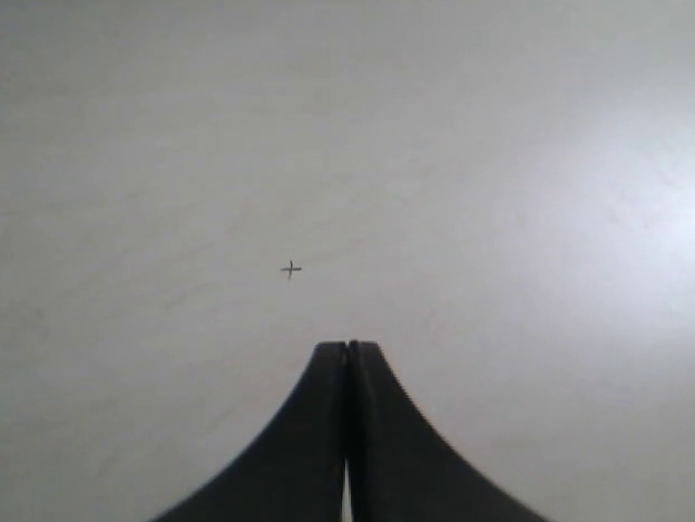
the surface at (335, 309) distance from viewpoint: 10.8 inches.
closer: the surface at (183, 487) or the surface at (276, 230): The surface at (183, 487).
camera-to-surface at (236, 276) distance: 10.2 inches.
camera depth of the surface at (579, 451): 12.2 inches.
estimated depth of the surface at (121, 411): 9.1 inches.
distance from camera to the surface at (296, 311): 10.5 inches.
